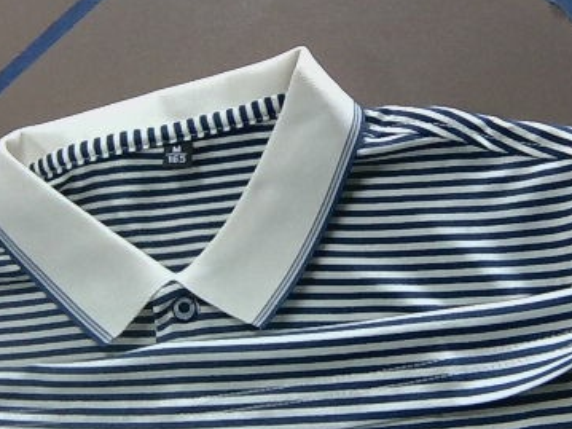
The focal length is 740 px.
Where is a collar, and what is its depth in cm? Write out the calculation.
Location: (96, 275)
Endpoints: (21, 262), (348, 167)
Span in pixels = sqrt((348 - 21)**2 + (262 - 167)**2) = 341 px
Physical span ~ 16.2 cm
Distance from the camera = focal length * physical span / span in pixels = 740 * 16.2 / 341 = 35.2 cm
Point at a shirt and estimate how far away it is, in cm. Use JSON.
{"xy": [244, 308], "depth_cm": 32.0}
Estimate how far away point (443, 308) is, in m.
0.306
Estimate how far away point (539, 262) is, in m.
0.310
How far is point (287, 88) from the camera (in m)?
0.344
